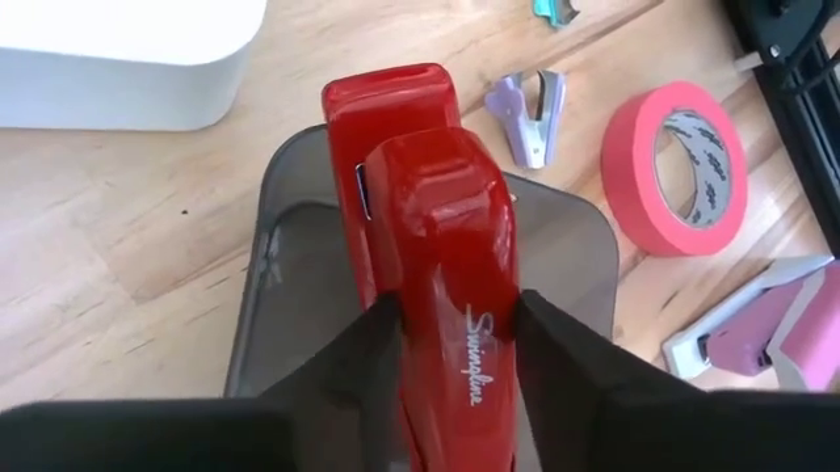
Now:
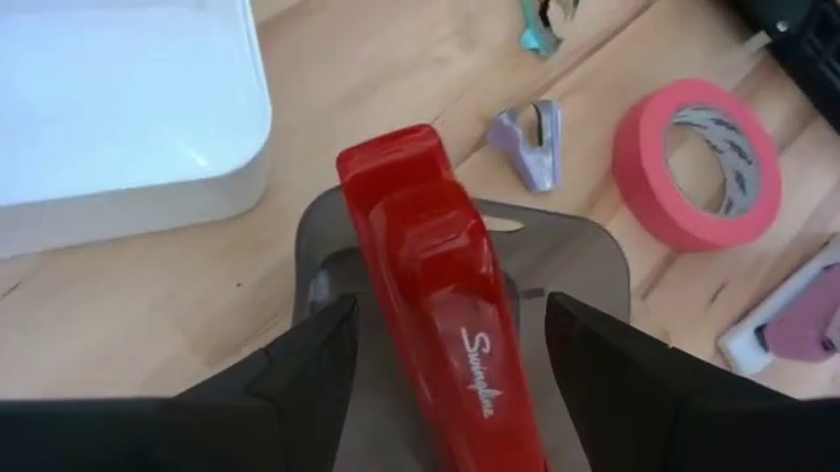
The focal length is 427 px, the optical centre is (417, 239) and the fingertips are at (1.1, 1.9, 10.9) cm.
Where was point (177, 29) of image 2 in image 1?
out of view
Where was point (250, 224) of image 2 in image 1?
[209, 143]
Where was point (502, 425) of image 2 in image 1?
[486, 415]
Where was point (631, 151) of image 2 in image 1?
[624, 143]
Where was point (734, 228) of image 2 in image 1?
[699, 238]
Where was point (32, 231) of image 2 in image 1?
out of view
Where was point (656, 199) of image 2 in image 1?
[639, 196]
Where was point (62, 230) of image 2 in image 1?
out of view
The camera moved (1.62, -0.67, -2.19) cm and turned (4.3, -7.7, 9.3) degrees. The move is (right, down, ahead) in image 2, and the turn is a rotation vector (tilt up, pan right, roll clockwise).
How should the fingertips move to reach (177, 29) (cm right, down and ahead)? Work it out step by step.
Same point in image 1: out of view, so can't triangulate
Depth by eye ≈ 23.0 cm
Right of the camera ≈ -13.1 cm
Down from the camera ≈ -11.5 cm
From the fingertips = (right, down, depth) - fingertips = (-13.1, -11.5, 23.0) - (1.1, 1.9, 10.9) = (-14.2, -13.4, 12.1) cm
Between the fingers? no
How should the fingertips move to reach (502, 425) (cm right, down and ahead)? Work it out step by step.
Same point in image 1: (486, 415)
Lens distortion: small
Corrected for the turn = (486, 415) rotated by (-4.3, 7.7, -9.3) degrees = (583, 442)
Shift in x = 583 - 502 = 81 px
Pixels from centre = 583 - 417 = 166 px
Depth = (focal length × move right - pixels from centre × move ahead) / shift = (427 × 1.62 - 166 × (-2.19)) / 81 = (691.74 - (-363.54)) / 81 = 1055.28 / 81 = 13.0 cm
Right of the camera = (x - centre x) × depth / focal length = (502 - 417) × 13.0 / 427 = 2.6 cm
Down from the camera = (y - centre y) × depth / focal length = (425 - 239) × 13.0 / 427 = 5.7 cm
From the fingertips = (right, down, depth) - fingertips = (2.6, 5.7, 13.0) - (1.1, 1.9, 10.9) = (1.5, 3.8, 2.1) cm
Between the fingers? no
